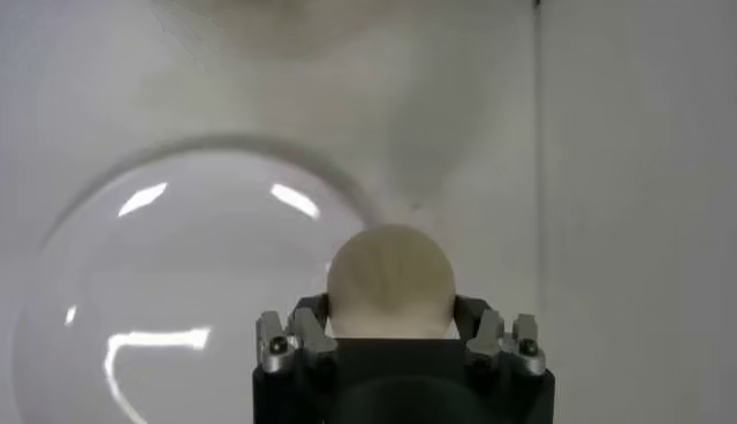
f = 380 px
How far does point 32,322 lie from the point of view of this shot?
Approx. 11.5 inches
Find the distance between point 628,48 and the camera.
Approx. 13.1 inches
How far is point 238,377 from where the picture was taken?
Approx. 13.3 inches
How far off is point 133,388 from point 628,48?
Approx. 20.6 inches
What's the range from the camera to point 63,33?
Approx. 12.9 inches
